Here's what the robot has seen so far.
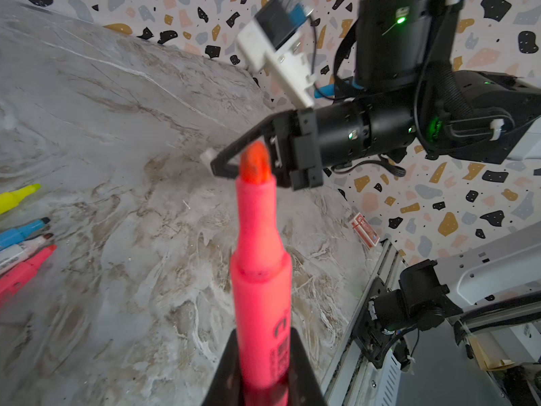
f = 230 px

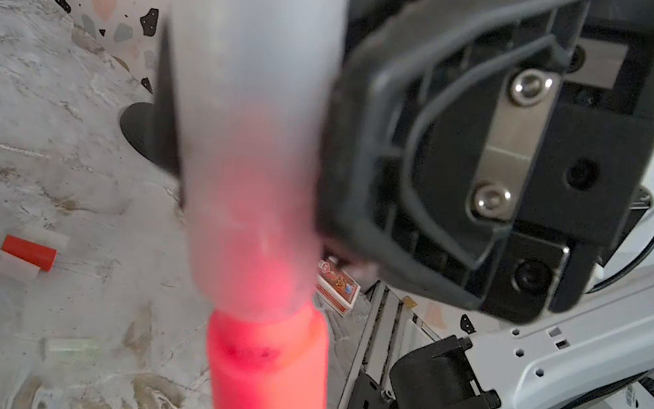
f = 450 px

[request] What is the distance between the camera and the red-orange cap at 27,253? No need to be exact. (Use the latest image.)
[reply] 328 mm
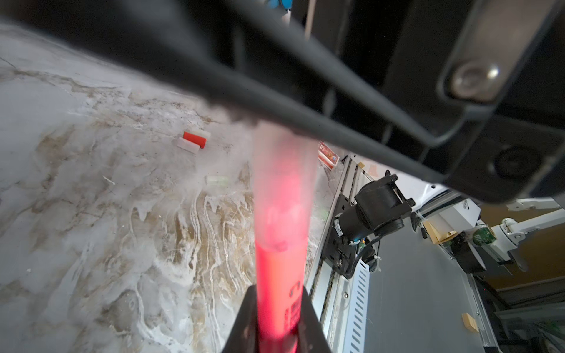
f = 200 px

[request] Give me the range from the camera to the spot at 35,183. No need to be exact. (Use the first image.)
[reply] 243 mm
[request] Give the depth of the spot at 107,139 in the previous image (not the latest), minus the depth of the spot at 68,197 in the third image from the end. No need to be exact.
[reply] 260 mm
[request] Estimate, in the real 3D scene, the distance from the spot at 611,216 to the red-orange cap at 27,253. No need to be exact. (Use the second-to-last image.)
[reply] 374 mm
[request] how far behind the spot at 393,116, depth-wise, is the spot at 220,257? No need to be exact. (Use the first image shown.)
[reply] 111 mm
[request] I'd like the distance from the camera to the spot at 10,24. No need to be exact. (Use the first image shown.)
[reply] 336 mm
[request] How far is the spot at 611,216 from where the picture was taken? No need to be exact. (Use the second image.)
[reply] 105 mm
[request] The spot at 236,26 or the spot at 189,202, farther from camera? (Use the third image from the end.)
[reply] the spot at 236,26
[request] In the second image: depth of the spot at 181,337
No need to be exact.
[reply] 394 mm
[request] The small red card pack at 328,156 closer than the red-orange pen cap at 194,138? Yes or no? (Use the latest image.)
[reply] no
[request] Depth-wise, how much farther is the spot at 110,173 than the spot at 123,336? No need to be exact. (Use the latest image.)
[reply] 72 mm
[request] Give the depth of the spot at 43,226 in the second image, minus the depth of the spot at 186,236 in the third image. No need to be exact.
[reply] 101 mm
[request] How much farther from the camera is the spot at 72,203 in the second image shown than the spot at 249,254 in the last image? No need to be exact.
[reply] 107 mm
